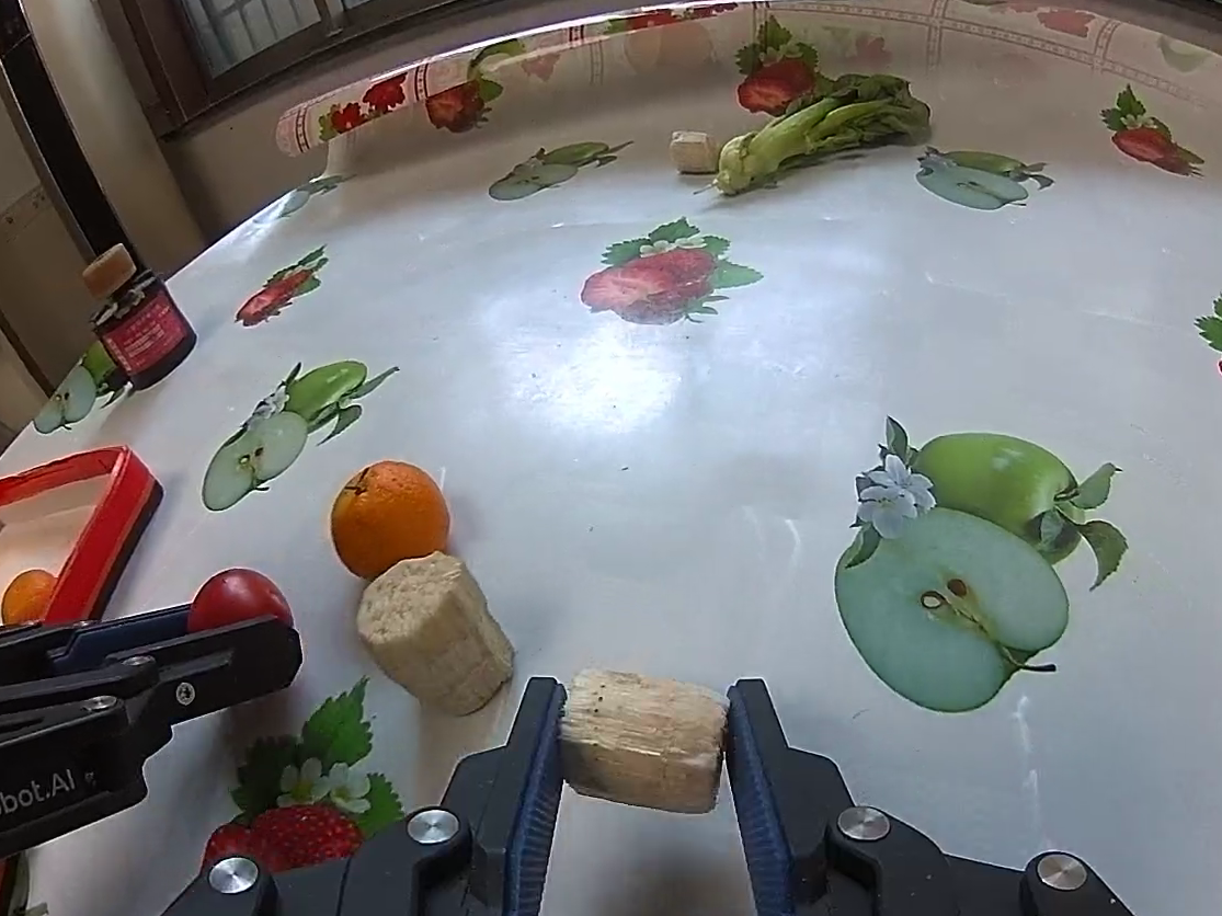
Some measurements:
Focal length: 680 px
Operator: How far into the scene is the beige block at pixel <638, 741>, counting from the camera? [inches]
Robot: About 4.2 in.
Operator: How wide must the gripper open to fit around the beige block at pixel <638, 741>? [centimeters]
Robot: About 2.7 cm.
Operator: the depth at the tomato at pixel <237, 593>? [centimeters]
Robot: About 15.3 cm.
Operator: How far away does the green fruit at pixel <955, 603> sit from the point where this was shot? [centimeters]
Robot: About 15.1 cm.
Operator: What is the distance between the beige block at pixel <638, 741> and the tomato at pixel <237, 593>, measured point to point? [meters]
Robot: About 0.116 m.
